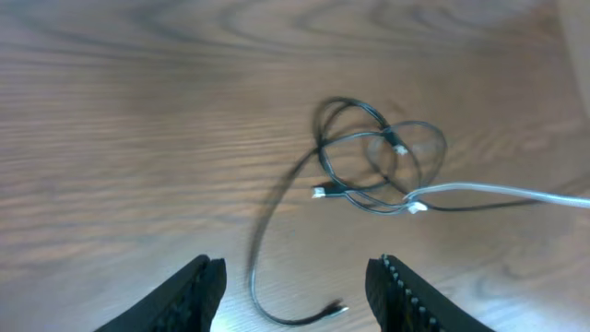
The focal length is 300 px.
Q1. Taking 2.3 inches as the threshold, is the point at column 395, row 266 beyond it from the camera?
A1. yes

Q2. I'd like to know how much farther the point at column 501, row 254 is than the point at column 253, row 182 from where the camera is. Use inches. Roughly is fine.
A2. 6

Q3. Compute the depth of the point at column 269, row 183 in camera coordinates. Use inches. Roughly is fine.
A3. 14

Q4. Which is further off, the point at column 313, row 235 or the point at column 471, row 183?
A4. point at column 471, row 183

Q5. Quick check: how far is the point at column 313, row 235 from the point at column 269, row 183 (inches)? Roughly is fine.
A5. 3

